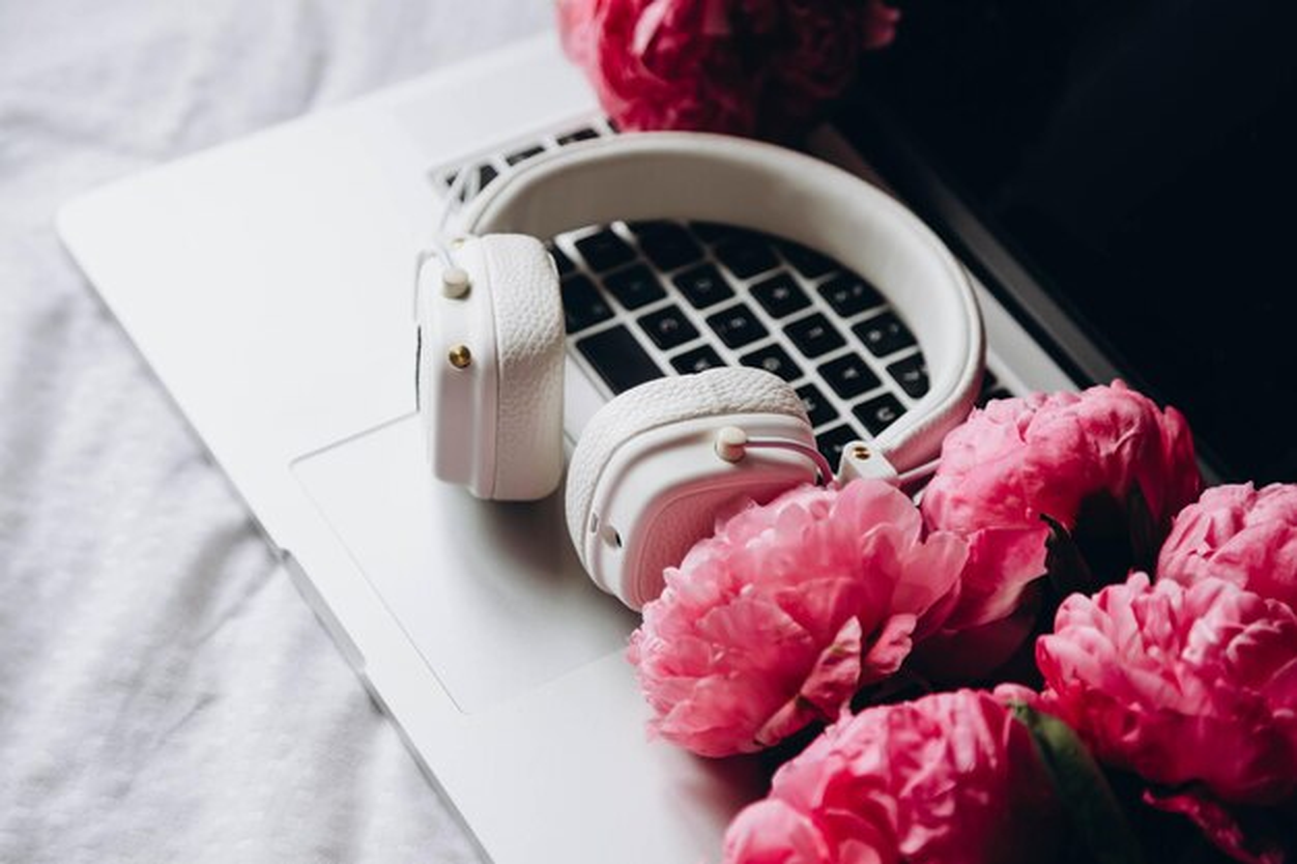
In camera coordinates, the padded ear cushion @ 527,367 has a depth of 69.7 cm.
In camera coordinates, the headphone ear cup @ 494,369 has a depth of 69.5 cm.
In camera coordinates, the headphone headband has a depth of 82.1 cm.
